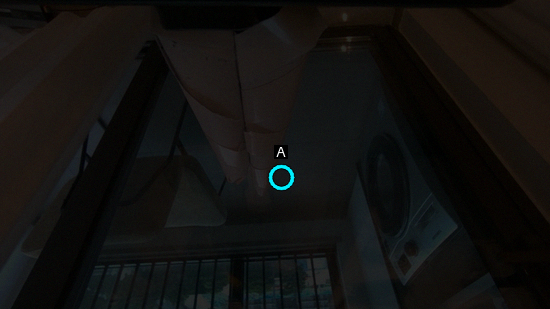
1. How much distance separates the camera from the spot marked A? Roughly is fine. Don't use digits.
Seventy-four centimetres.
